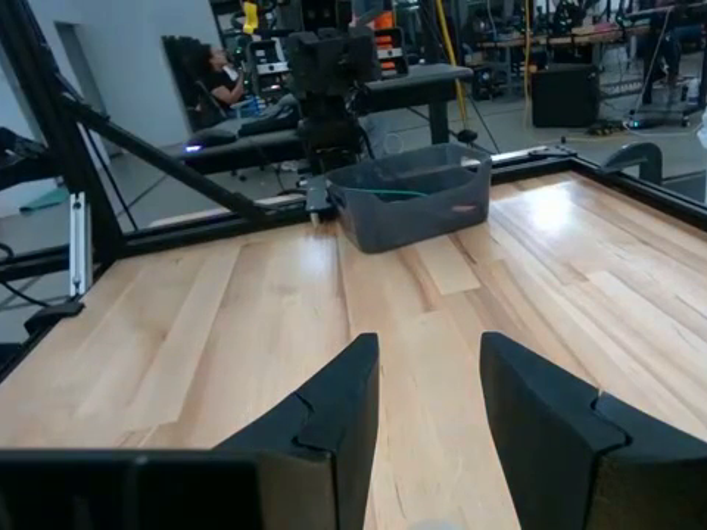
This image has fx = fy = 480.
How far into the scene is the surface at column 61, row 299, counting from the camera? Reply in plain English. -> The depth of the surface at column 61, row 299 is 66cm.
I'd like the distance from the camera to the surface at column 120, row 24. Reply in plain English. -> The camera sees the surface at column 120, row 24 at a depth of 532cm.
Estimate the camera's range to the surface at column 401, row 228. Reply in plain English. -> In camera coordinates, the surface at column 401, row 228 has a depth of 59cm.
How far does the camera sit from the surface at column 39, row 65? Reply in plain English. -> The surface at column 39, row 65 appears at a camera distance of 64cm.
